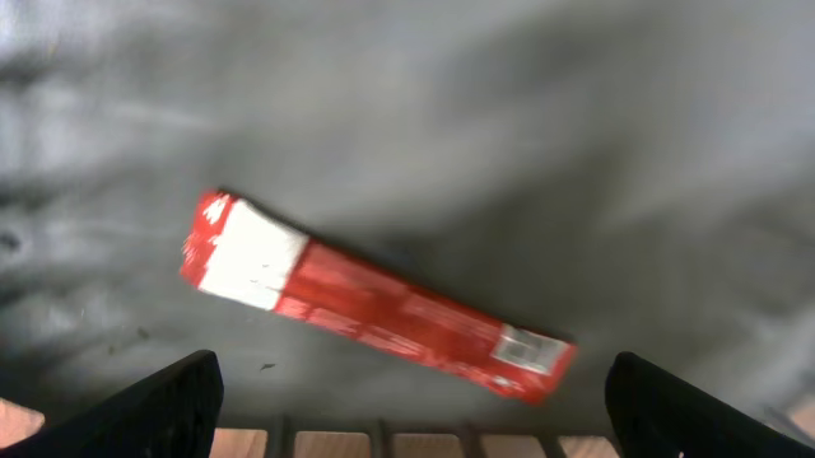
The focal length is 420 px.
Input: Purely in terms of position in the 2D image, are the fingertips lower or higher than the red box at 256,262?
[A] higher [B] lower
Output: [B] lower
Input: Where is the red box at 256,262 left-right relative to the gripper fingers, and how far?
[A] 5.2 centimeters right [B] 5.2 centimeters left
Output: [B] 5.2 centimeters left
